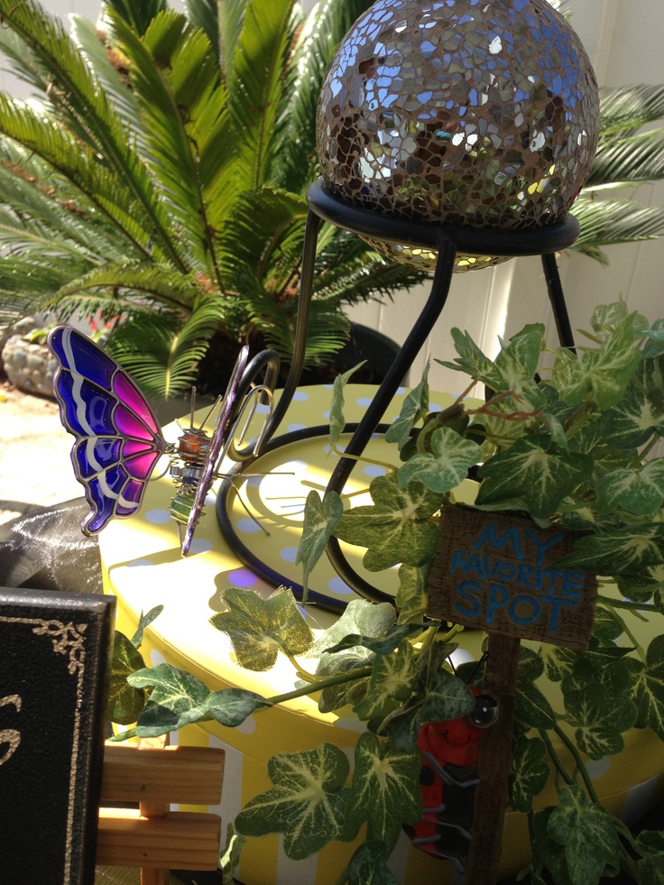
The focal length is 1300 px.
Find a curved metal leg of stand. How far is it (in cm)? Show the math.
Location: (382, 405)
Endpoints: (339, 576), (445, 240)
Apparent size = √((445 − 339)² + (576 − 240)²) = 352 px
Physical size ≈ 22.5 cm
Depth = focal length × physical size ÷ apparent size = 1300 × 22.5 ÷ 352 = 83.1 cm
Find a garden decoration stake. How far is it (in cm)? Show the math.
Location: (508, 611)
Endpoints: (492, 884), (511, 516)
Apparent size = √((511 − 492)² + (884 − 516)²) = 368 px
Physical size ≈ 19.9 cm
Depth = focal length × physical size ÷ apparent size = 1300 × 19.9 ÷ 368 = 70.3 cm
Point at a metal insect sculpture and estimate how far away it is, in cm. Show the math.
Location: (138, 434)
Endpoints: (53, 385), (214, 477)
Apparent size = √((214 − 53)² + (477 − 385)²) = 185 px
Physical size ≈ 13.0 cm
Depth = focal length × physical size ÷ apparent size = 1300 × 13.0 ÷ 185 = 91.4 cm
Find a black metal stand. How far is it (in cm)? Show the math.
Location: (411, 345)
Endpoints: (245, 562), (462, 230)
Apparent size = √((462 − 245)² + (562 − 230)²) = 397 px
Physical size ≈ 25.2 cm
Depth = focal length × physical size ÷ apparent size = 1300 × 25.2 ÷ 397 = 82.5 cm
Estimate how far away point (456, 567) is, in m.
0.704
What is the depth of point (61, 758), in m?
0.703
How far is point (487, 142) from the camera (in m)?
0.781
